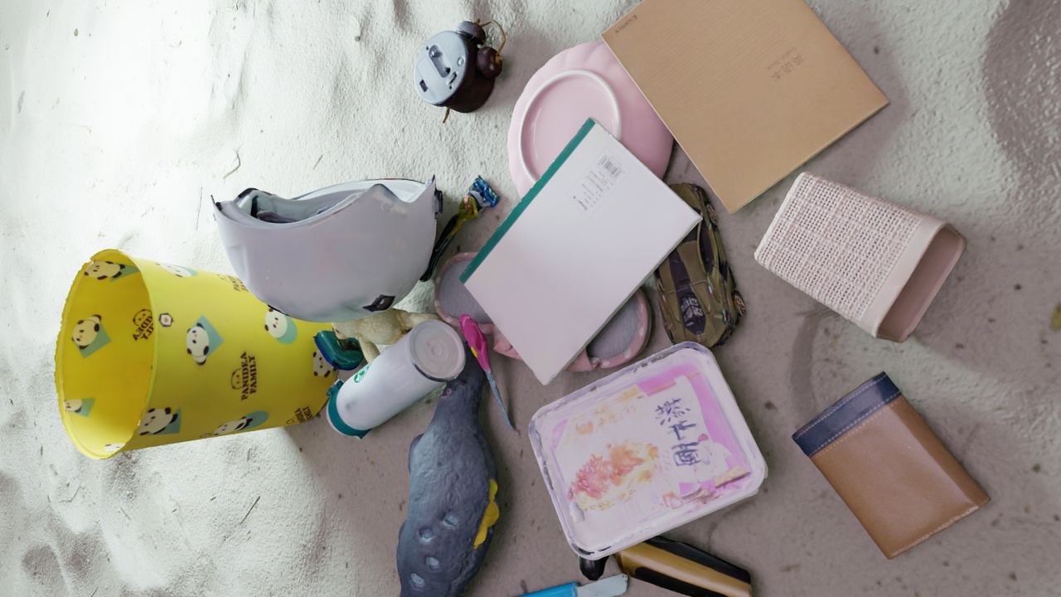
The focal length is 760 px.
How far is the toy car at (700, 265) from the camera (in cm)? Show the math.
Edges: (670, 184), (722, 345)
Physical size across the view ~ 15.0 cm
Apparent size = sqrt((722 - 670)**2 + (345 - 184)**2) = 169 px
Distance from the camera = focal length * physical size / apparent size = 760 * 15.0 / 169 = 67.5 cm
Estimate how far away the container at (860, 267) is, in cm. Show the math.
Edges: (783, 199), (936, 294)
Physical size across the view ~ 13.5 cm
Apparent size = sqrt((936 - 783)**2 + (294 - 199)**2) = 180 px
Distance from the camera = focal length * physical size / apparent size = 760 * 13.5 / 180 = 57.0 cm
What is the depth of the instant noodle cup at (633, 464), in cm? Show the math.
Edges: (548, 491), (740, 409)
Physical size across the view ~ 17.8 cm
Apparent size = sqrt((740 - 548)**2 + (491 - 409)**2) = 209 px
Distance from the camera = focal length * physical size / apparent size = 760 * 17.8 / 209 = 64.7 cm
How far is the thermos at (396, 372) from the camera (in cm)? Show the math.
Edges: (327, 420), (460, 336)
Physical size across the view ~ 17.4 cm
Apparent size = sqrt((460 - 327)**2 + (420 - 336)**2) = 157 px
Distance from the camera = focal length * physical size / apparent size = 760 * 17.4 / 157 = 84.2 cm
